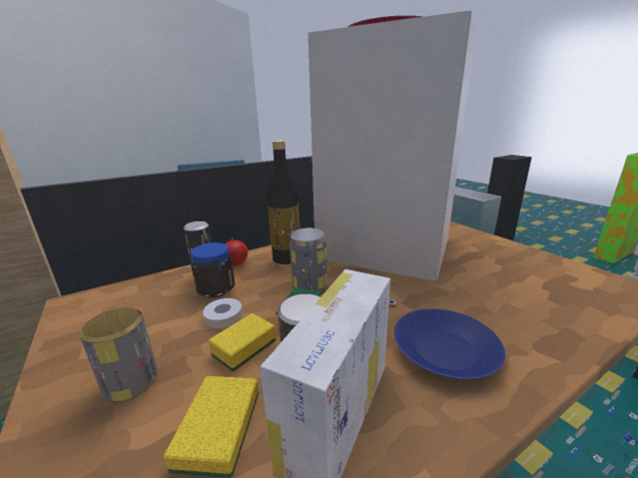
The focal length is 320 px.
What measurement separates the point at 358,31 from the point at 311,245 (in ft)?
1.384

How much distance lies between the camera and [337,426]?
30.7 centimetres

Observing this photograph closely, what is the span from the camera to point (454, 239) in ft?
3.115

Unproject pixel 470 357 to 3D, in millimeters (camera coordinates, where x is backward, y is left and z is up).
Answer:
(-499, -236, -185)

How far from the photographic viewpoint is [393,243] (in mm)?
737

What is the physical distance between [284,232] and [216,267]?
0.646ft

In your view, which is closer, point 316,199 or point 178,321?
point 178,321

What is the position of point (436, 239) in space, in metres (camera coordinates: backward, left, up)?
(-0.690, -0.254, -0.001)

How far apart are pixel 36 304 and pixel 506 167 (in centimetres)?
284.5

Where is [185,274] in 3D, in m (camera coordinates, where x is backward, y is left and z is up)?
(-0.785, 0.327, -0.089)

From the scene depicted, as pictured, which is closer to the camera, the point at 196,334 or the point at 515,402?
the point at 515,402

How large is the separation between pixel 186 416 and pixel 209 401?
0.098 ft

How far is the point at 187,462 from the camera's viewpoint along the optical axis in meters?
0.344

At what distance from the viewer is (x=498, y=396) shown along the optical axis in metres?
0.436

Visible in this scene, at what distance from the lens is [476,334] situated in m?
0.535

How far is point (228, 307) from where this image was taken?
2.071 feet

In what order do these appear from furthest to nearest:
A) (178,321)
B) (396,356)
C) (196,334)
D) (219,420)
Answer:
(178,321)
(196,334)
(396,356)
(219,420)

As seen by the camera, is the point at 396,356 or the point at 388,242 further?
the point at 388,242

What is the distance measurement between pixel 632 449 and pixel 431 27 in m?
1.564

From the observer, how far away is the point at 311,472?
31.1 cm

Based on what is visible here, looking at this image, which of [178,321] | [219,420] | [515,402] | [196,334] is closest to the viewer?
[219,420]

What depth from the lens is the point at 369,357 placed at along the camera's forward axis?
38.7cm

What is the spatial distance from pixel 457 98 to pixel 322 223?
389mm
